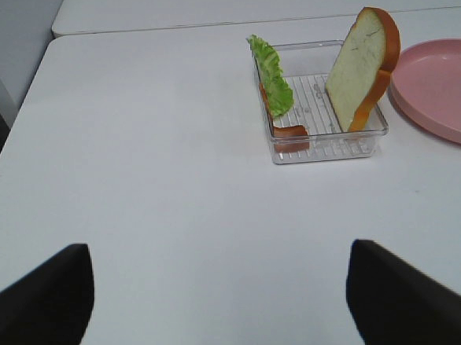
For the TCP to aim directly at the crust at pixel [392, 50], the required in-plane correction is 0.186 m right and 0.041 m up.
